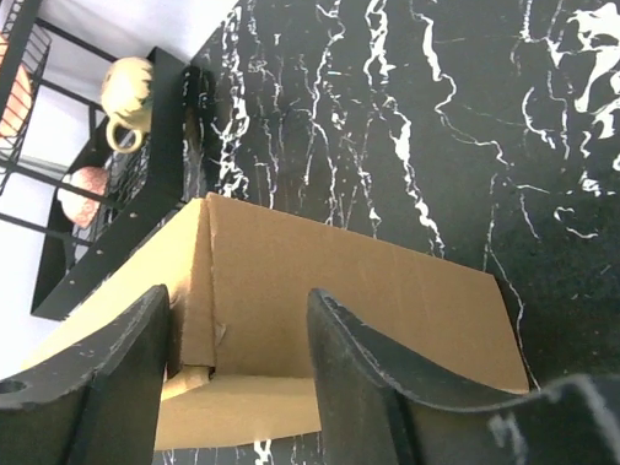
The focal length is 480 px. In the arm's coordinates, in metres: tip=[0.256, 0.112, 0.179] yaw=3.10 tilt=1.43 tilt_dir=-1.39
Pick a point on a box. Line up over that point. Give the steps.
Box: at (241, 265)
Spot straight below the gripper: (238, 299)
Gap right in the picture: about 0.000 m
Gap up in the picture: about 0.012 m
Picture right, in the arm's axes = (cos(yaw), sin(yaw)) = (cos(3.10), sin(3.10)) = (-0.999, 0.042)
Picture up, in the arm's axes = (-sin(yaw), cos(yaw)) = (-0.042, -0.999)
Move = gap right * picture right + gap up * picture up = 0.000 * (-0.999, 0.042) + 0.012 * (-0.042, -0.999) = (-0.001, -0.012) m
Target = tip + move = (0.256, 0.112) + (-0.001, -0.012) = (0.255, 0.100) m
Distance to move = sqrt((-0.001)^2 + (-0.012)^2) = 0.012 m
Lined up to begin with (within 0.02 m)? 0.012 < 0.02, so yes
